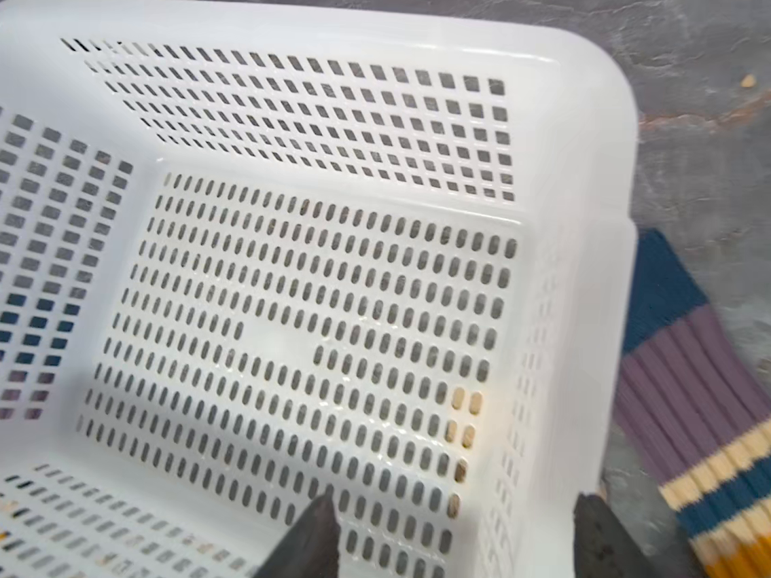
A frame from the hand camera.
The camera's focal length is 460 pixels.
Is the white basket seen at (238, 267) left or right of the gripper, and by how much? left by 0.135 metres
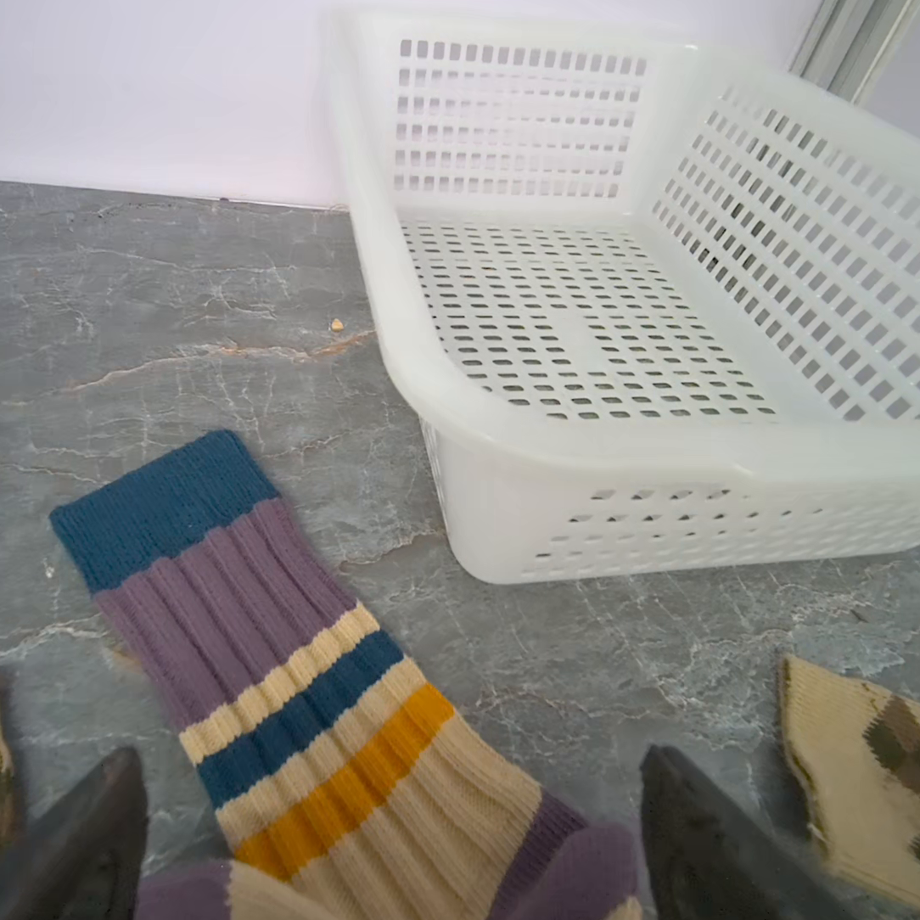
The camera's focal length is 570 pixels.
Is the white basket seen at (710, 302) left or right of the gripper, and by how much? right by 0.194 metres
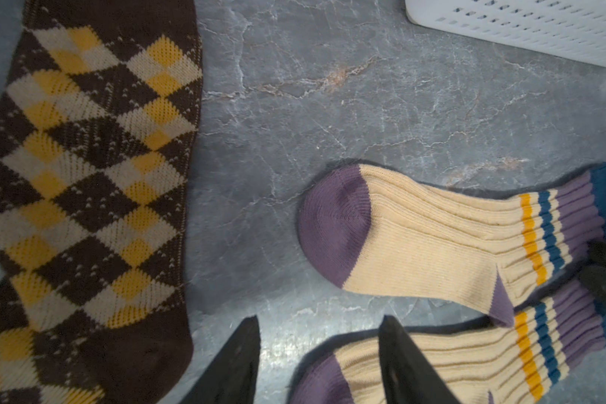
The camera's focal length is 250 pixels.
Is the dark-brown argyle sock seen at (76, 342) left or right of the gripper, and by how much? left by 0.106 metres
